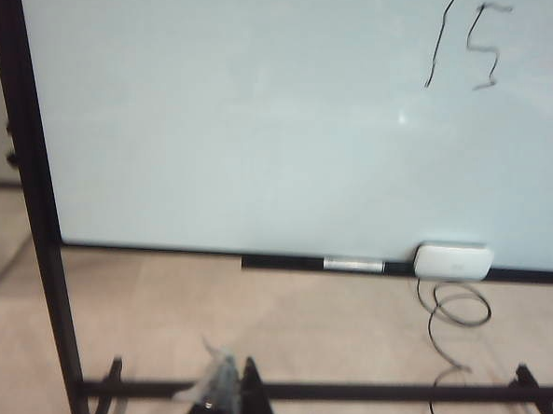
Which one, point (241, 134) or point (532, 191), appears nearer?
point (241, 134)

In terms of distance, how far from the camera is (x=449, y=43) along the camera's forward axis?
1.870 feet

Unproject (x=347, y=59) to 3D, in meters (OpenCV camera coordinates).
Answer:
(0.097, -0.201, 0.576)

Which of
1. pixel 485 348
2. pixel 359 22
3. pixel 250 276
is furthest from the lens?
pixel 250 276

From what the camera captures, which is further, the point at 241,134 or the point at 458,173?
the point at 458,173

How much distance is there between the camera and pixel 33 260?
173.1cm

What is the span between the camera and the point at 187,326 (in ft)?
4.899

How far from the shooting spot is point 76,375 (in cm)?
86.8

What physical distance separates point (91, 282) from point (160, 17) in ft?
4.449

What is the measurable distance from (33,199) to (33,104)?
14.6cm

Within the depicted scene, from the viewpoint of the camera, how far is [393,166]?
0.659 metres

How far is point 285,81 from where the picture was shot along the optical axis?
588 millimetres

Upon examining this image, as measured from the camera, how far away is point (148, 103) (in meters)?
0.598

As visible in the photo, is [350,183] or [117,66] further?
[350,183]

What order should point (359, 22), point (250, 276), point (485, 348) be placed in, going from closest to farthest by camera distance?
1. point (359, 22)
2. point (485, 348)
3. point (250, 276)

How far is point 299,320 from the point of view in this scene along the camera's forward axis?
156.6 cm

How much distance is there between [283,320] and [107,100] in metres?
1.149

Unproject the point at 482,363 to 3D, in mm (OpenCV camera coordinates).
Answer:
(709, 537, 1465)

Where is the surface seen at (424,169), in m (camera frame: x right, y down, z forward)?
(0.233, -0.059, 0.664)

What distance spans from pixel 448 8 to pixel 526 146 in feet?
0.826

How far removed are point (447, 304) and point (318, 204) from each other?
49.52 inches

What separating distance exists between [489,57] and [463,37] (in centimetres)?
4.9

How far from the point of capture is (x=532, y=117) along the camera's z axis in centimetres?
62.6
